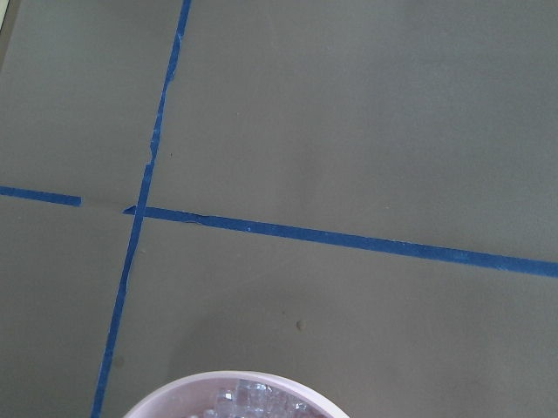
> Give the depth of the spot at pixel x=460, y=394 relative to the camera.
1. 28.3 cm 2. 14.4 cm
1.
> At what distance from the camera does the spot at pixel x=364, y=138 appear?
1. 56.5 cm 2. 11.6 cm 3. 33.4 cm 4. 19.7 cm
3.
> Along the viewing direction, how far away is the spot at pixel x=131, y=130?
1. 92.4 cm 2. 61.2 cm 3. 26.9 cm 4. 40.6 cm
4.
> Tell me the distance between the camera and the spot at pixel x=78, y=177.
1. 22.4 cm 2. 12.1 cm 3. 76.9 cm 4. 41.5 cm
4.
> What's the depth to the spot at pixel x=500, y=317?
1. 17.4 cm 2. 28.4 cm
2.
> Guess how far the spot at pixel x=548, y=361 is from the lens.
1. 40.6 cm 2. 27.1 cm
2.
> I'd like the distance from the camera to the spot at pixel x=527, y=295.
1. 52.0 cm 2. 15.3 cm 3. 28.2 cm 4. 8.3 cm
3.
